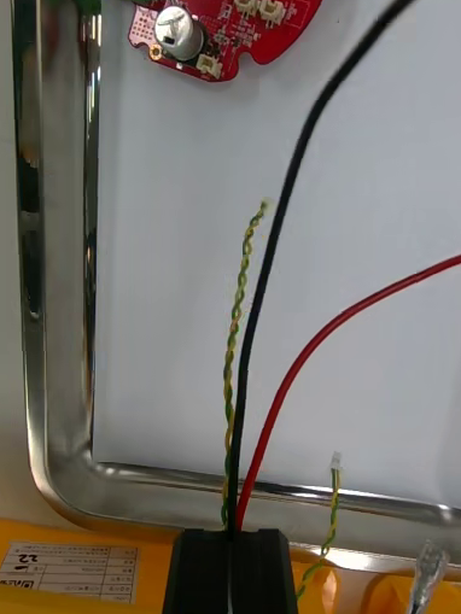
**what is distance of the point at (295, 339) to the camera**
It's about 23.7 centimetres away.

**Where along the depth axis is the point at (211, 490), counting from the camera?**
That's 26.0 centimetres.

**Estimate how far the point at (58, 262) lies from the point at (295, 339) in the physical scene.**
Roughly 11.8 centimetres in a straight line.

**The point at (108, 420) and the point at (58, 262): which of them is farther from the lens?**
The point at (108, 420) is the more distant one.

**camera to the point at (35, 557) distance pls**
Around 25.7 centimetres.

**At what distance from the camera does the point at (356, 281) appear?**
Roughly 22.6 centimetres from the viewpoint.

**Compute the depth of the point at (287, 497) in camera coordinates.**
About 25.8 centimetres from the camera.

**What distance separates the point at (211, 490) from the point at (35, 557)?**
10.3 centimetres or so.

